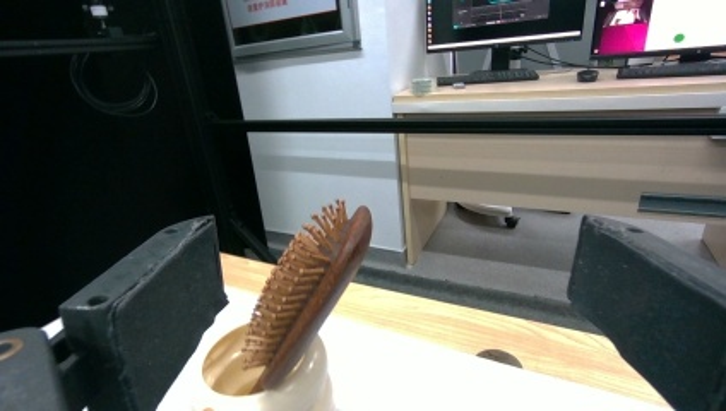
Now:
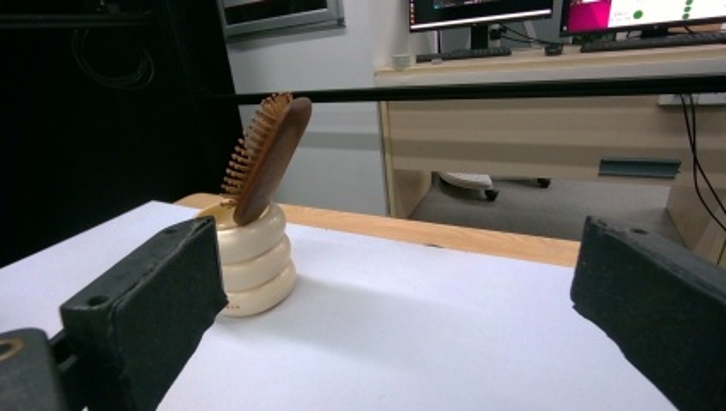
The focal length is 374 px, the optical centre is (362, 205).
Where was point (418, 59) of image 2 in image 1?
[439, 82]
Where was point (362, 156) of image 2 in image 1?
[376, 185]
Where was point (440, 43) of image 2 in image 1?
[456, 60]
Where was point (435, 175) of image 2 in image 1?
[452, 202]
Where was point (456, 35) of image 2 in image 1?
[473, 53]
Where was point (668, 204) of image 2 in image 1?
[704, 235]
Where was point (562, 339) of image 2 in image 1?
out of view
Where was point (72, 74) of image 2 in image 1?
[70, 101]
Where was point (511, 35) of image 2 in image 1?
[532, 55]
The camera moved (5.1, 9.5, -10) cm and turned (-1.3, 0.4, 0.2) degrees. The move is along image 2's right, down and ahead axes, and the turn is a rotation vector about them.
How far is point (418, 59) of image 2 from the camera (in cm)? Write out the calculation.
Match in image 1: (439, 82)
Lens distortion: small
Corrected for the turn = (439, 82) rotated by (1.3, -0.4, -0.2) degrees = (436, 72)
Disparity in x = 436 - 418 = 18 px
Pixels from centre = 436 - 362 = 74 px
Depth = (focal length * move right - pixels from centre * move ahead) / disparity = (374 * 5.1 - 74 * (-10)) / 18 = (1907.4 - (-740)) / 18 = 2647.4 / 18 = 147.1 cm
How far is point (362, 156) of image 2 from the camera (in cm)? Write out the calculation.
Match in image 1: (376, 185)
Lens distortion: small
Corrected for the turn = (376, 185) rotated by (1.3, -0.4, -0.2) degrees = (373, 176)
Disparity in y = 176 - 156 = 20 px
Pixels from centre = 176 - 205 = -29 px
Depth = (focal length * move down - pixels from centre * move ahead) / disparity = (374 * 9.5 - (-29) * (-10)) / 20 = (3553 - 290) / 20 = 3263 / 20 = 163.2 cm
